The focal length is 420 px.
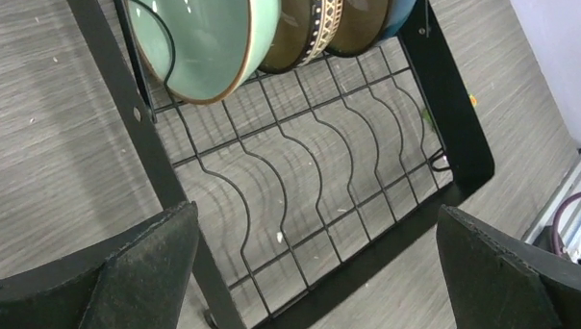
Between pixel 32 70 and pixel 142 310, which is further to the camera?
pixel 32 70

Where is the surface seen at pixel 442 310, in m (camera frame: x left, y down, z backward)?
(-0.154, 0.147, -0.407)

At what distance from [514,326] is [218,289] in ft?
0.582

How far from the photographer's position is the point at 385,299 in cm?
37.3

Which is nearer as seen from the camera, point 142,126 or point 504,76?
point 142,126

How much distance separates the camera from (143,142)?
0.806 feet

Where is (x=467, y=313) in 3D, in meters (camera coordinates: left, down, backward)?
(-0.050, 0.042, -0.113)

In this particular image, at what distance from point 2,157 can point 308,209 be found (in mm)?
207

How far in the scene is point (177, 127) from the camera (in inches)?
11.94

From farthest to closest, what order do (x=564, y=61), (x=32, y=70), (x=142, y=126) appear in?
(x=564, y=61), (x=32, y=70), (x=142, y=126)

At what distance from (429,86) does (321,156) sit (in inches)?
5.52

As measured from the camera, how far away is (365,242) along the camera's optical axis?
1.212ft

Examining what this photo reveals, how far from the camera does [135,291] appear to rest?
102 mm

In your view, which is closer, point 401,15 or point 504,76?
point 401,15

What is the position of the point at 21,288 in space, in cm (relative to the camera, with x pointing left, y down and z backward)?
(4.7, 2.2, -7.6)

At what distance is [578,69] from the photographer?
586mm

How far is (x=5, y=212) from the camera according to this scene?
0.812ft

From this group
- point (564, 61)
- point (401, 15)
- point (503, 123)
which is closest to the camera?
point (401, 15)

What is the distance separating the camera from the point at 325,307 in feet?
0.894

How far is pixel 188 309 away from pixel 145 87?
0.493 feet

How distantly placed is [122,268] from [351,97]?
1.015 ft

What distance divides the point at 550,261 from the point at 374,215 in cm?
29.5

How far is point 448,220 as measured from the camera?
0.425 ft
